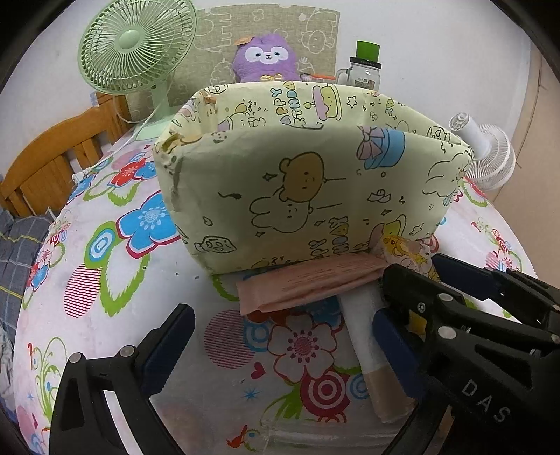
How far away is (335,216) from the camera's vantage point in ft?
0.365

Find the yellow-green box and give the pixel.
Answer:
(308, 182)

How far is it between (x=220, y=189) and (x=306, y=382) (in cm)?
10.9

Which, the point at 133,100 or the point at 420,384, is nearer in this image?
the point at 420,384

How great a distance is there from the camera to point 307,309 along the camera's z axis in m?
0.132

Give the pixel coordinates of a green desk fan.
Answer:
[134,48]

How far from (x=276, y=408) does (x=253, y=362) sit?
0.102ft

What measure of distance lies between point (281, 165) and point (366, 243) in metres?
0.093

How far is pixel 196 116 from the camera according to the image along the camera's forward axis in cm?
12.3

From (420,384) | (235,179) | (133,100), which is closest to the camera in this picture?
(420,384)

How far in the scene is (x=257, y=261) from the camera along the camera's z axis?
5.17 inches

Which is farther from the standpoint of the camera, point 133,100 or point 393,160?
point 133,100

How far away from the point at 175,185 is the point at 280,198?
0.147ft

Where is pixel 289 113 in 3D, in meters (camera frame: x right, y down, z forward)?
(0.007, -0.135, 0.192)

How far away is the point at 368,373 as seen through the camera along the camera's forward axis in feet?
0.320

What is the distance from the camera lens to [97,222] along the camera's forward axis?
0.179m

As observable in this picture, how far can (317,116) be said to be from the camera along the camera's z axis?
7.83 inches

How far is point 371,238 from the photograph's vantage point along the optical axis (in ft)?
0.455

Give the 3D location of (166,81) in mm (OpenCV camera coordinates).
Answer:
(-229, -323, 285)
